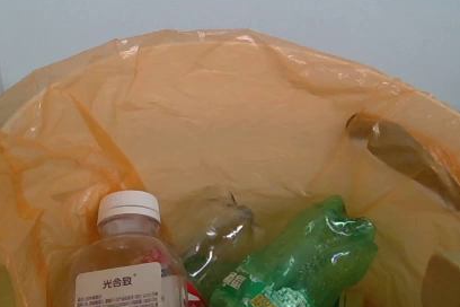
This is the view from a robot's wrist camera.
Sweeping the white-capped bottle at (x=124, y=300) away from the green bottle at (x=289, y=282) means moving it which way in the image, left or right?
Left
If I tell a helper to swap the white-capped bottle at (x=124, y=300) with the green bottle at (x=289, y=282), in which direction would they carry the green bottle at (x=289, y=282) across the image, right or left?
Left
